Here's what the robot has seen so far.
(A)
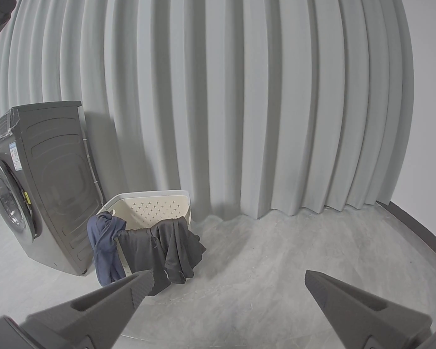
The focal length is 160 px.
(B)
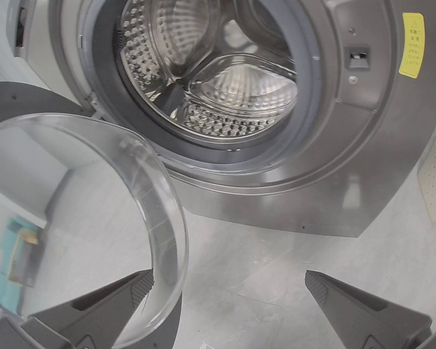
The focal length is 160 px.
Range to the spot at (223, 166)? ~293 mm.
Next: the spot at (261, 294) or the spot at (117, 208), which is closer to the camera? The spot at (261, 294).
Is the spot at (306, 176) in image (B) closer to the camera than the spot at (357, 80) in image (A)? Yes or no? Yes.
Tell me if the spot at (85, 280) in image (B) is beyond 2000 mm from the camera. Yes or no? No.
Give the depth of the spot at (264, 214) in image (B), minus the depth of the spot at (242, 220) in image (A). -671 mm.
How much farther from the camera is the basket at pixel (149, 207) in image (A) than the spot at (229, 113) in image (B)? 280 mm.
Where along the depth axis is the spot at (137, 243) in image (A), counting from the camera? ~498 mm.
